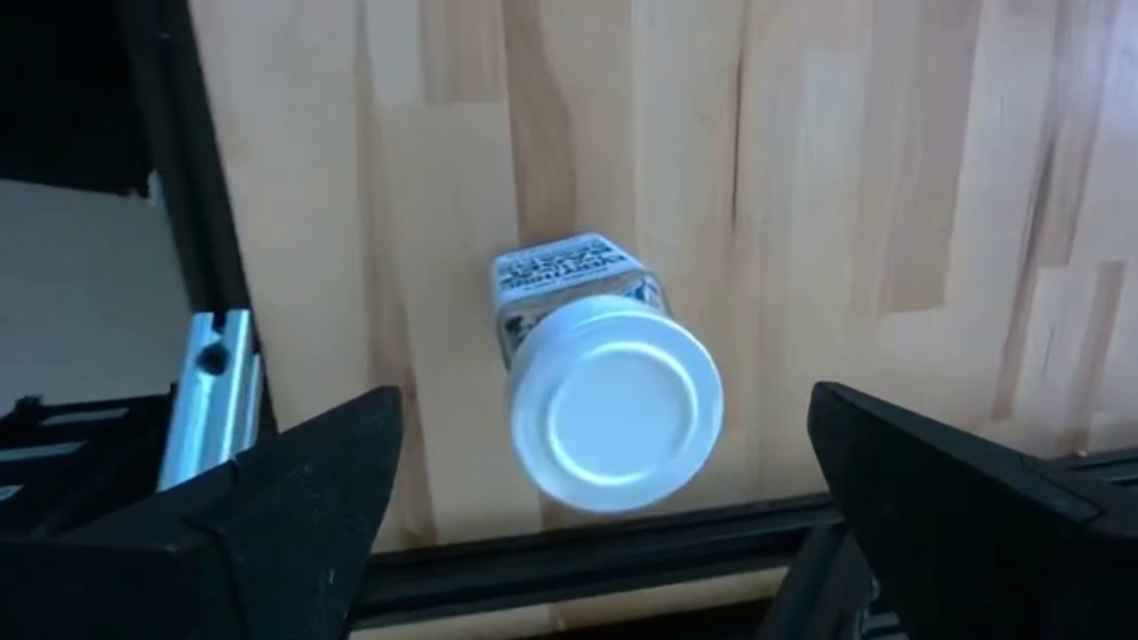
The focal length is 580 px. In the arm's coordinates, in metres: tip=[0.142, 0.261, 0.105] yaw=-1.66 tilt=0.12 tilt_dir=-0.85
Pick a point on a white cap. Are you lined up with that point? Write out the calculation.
White cap: pixel (612, 408)
Going straight down, the gripper lands at: (617, 405)
Error right in the image ≈ -0.001 m
Error up in the image ≈ -0.001 m
Image right, in the arm's axes = (cos(yaw), sin(yaw)) = (cos(-1.66), sin(-1.66)) = (-0.089, -0.996)
Image up, in the arm's axes = (-sin(yaw), cos(yaw)) = (0.996, -0.089)
Move = error right × image right + error up × image up = -0.001 × (-0.089, -0.996) + (-0.001) × (0.996, -0.089) = (-0.001, 0.001) m
New position = tip + move = (0.142, 0.261) + (-0.001, 0.001) = (0.141, 0.262) m
Distance to move = √((-0.001)² + 0.001²) = 0.001 m
Lined up (within 0.02 m)? 0.001 < 0.02, so yes
